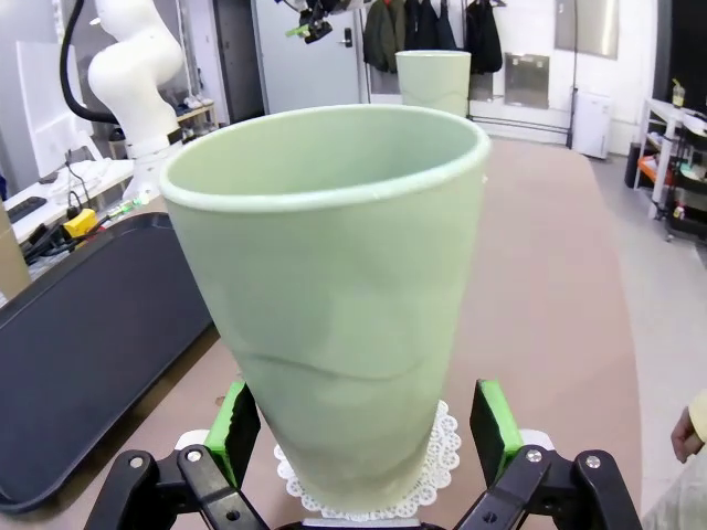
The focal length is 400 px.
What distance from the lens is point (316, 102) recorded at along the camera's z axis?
390.1cm

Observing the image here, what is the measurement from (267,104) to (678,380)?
14.259ft

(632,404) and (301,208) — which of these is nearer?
(301,208)

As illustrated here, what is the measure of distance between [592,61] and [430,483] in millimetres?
3817

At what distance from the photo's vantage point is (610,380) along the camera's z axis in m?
0.210

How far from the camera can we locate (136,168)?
686mm

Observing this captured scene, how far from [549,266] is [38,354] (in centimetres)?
44.6

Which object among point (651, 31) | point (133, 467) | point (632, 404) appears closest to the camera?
point (133, 467)

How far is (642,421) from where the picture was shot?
40.85 inches

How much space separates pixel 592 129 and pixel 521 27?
42.74 inches

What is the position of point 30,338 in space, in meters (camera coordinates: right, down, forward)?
(-0.304, 0.055, 0.285)

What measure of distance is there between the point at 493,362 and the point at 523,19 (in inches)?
144.63

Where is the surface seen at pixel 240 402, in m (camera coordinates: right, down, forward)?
(-0.039, 0.042, 0.129)

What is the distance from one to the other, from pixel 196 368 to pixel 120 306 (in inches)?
4.96

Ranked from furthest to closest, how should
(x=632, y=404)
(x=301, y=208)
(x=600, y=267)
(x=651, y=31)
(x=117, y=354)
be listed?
(x=651, y=31), (x=600, y=267), (x=117, y=354), (x=632, y=404), (x=301, y=208)

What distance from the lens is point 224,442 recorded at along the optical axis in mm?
109

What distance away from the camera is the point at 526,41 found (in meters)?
2.859

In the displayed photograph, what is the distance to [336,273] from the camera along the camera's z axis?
0.228ft

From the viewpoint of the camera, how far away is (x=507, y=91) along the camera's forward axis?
319.7 cm

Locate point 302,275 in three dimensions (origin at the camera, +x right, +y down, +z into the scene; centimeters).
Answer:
(-0.9, -0.1, 7.0)

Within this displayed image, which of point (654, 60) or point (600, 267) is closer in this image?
point (600, 267)

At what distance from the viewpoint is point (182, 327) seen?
0.940 ft

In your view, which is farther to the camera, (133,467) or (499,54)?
(499,54)
